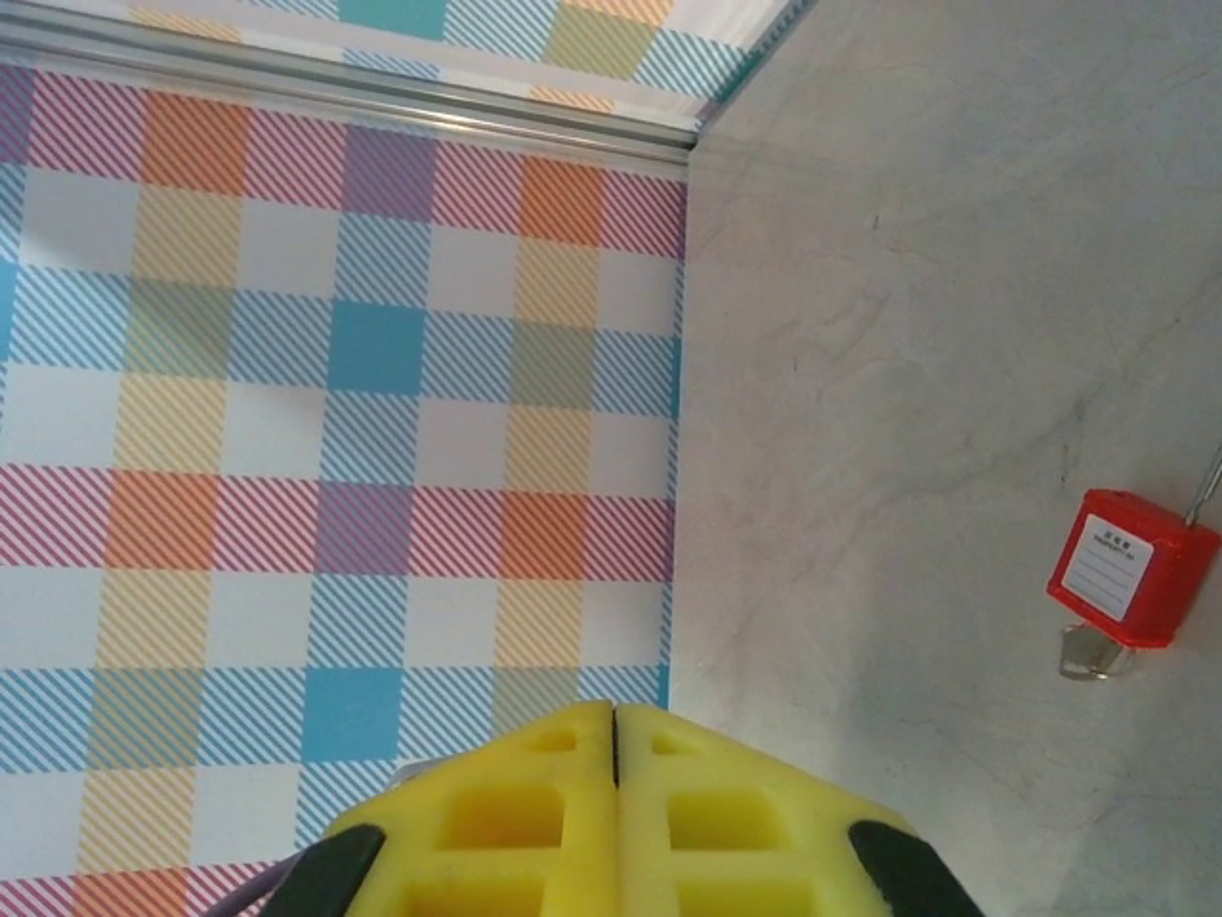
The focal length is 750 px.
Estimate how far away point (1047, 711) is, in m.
0.311
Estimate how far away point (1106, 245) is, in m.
0.298
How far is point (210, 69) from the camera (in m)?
0.677
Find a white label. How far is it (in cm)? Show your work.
Pixel: (1110, 562)
Opposite edges: (1089, 600), (1123, 531)
Size in the image = sqrt((1123 - 1089)^2 + (600 - 531)^2) = 77 px
True size: about 2.8 cm
Distance from the camera = focal length * true size / size in the image = 750 * 2.8 / 77 = 27.3 cm
